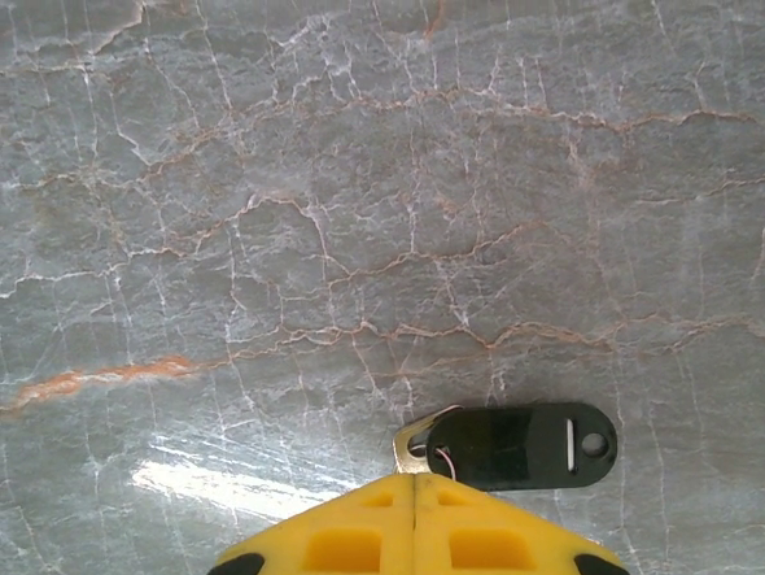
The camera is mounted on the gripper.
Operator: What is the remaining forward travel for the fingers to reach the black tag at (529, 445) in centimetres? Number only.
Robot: 3.2
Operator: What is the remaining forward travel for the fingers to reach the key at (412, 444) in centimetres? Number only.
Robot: 3.6
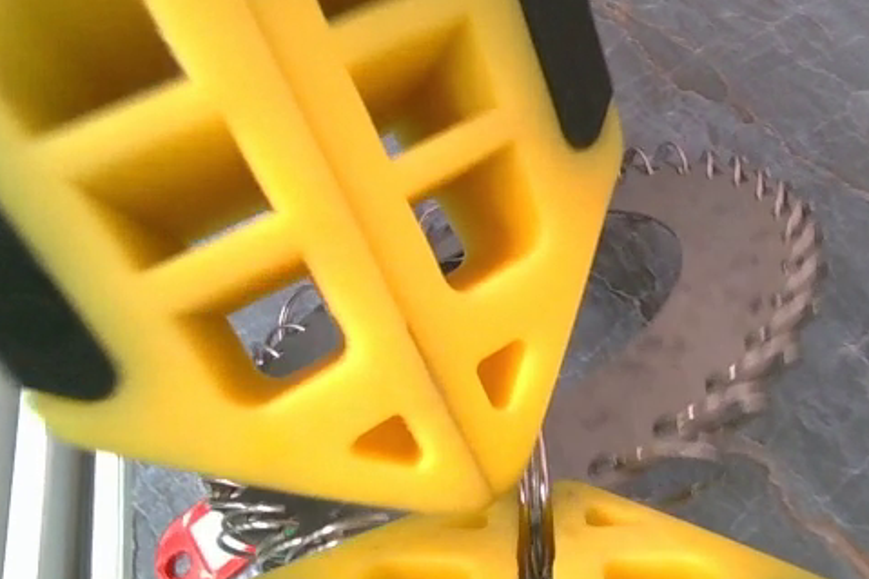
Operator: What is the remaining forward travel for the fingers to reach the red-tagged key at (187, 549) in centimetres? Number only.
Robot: 6.3
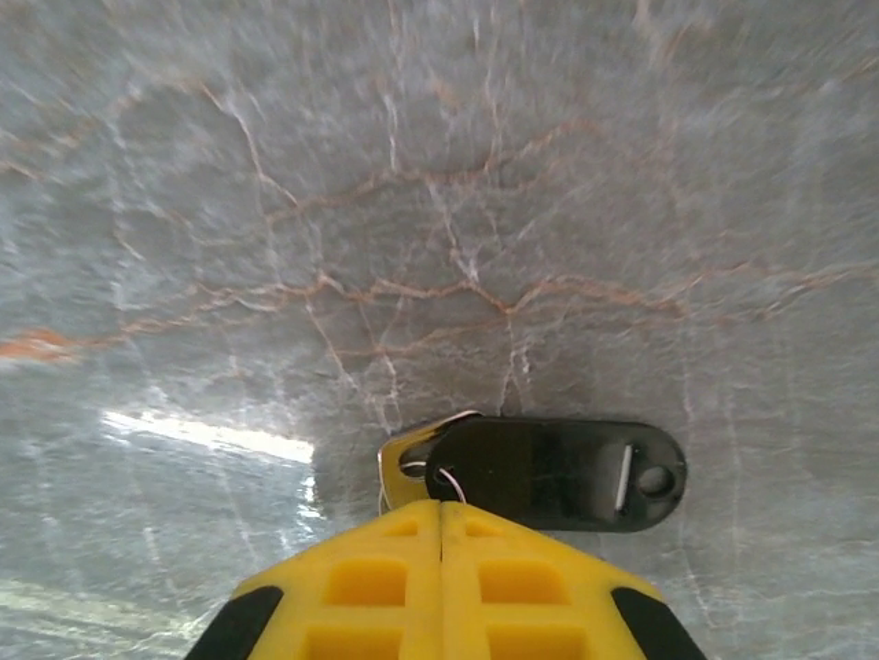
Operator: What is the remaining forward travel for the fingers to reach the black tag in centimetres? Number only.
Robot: 0.8
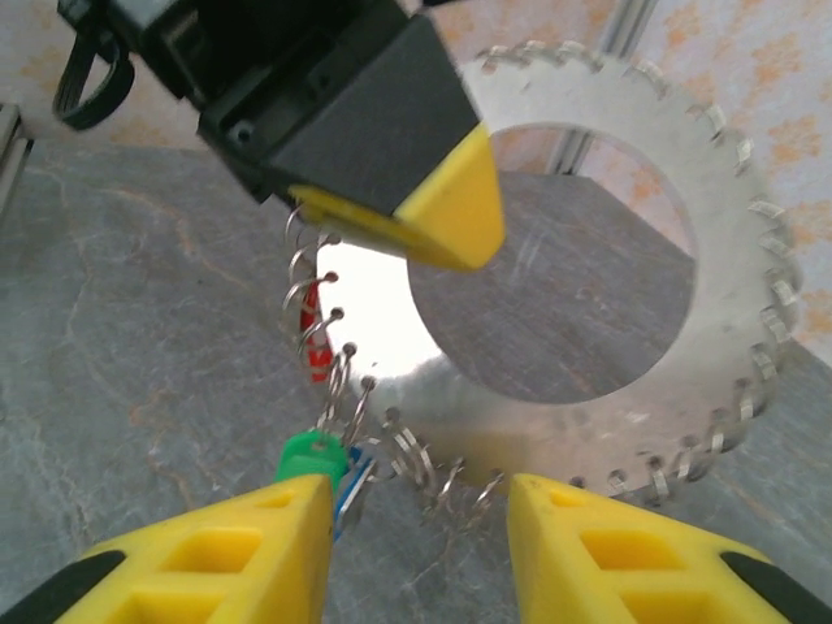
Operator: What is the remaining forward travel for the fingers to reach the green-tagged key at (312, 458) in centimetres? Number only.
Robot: 4.2
